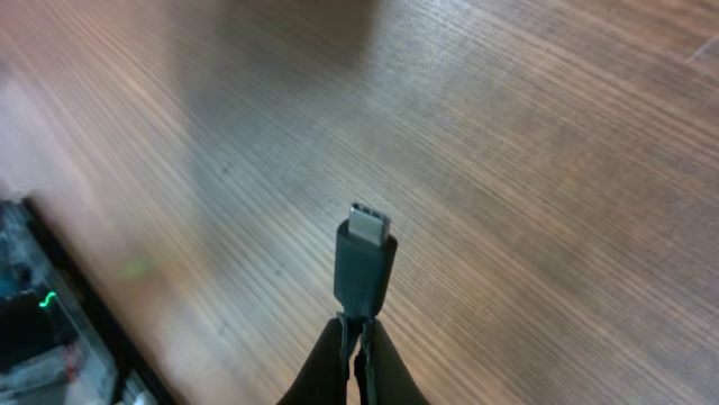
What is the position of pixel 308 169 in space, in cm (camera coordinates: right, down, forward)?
(-2.2, -1.5, 16.7)

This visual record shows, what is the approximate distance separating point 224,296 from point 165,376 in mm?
120

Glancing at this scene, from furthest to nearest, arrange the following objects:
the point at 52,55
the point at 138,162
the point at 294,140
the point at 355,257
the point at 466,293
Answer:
the point at 52,55
the point at 138,162
the point at 294,140
the point at 466,293
the point at 355,257

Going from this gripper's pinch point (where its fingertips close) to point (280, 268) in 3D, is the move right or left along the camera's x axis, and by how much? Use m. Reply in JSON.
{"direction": "left", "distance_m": 0.039}

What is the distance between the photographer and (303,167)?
168 millimetres

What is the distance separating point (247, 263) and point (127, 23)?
0.536ft

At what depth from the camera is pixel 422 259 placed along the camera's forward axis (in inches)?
5.73

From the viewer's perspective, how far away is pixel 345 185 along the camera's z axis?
6.24 inches

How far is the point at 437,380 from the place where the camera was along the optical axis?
0.153 meters

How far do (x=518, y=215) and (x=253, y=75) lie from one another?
13.3cm

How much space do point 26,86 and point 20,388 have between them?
25.1cm

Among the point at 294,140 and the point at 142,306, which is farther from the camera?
the point at 142,306

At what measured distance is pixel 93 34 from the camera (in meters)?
0.240

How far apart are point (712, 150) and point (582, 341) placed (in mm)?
68

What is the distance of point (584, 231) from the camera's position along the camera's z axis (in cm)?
11.4

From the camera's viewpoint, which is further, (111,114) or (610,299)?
(111,114)

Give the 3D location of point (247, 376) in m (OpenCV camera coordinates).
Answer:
(-0.067, 0.107, 0.223)

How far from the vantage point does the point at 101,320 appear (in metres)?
0.302

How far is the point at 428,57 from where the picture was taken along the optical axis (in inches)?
5.11

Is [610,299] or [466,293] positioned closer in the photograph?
[610,299]

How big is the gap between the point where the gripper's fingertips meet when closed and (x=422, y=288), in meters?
0.060

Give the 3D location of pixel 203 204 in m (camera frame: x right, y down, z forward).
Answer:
(-0.089, 0.002, 0.212)

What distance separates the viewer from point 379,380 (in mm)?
62

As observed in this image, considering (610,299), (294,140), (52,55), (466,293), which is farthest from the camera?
(52,55)

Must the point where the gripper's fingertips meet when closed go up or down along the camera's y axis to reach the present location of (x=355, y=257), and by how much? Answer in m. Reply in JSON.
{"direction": "up", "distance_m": 0.022}

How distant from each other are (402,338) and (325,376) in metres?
0.102

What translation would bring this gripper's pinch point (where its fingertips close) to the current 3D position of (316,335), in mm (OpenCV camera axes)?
(-20, 33, 90)
